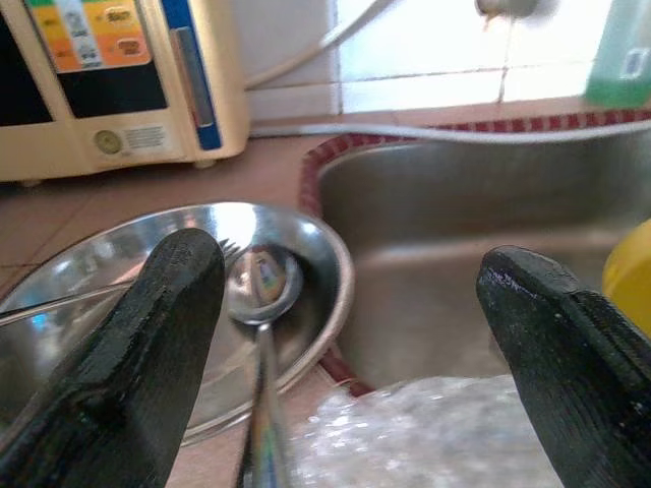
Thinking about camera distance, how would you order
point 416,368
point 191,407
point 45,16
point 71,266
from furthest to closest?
point 416,368, point 45,16, point 71,266, point 191,407

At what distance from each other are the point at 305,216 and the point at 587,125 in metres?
0.357

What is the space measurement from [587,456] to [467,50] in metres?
0.474

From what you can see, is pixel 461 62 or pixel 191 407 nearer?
pixel 191 407

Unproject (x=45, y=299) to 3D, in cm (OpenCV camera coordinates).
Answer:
(-13.5, 2.7, 19.3)

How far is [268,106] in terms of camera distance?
0.468m

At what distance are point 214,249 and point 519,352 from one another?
7.0 centimetres

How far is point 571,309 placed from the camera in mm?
71

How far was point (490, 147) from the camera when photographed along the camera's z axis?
40.9 cm

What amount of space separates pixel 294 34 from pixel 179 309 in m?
0.428

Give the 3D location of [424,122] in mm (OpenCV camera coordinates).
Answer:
(104, -131, 444)

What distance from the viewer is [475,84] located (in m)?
0.473

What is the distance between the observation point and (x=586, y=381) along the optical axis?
65 millimetres

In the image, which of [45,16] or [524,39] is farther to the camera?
[524,39]

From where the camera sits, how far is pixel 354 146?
0.412 metres

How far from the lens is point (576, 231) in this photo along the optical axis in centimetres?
46.7

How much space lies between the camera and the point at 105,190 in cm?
34.3

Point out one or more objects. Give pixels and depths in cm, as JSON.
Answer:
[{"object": "spoon", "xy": [262, 290], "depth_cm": 20.3}]
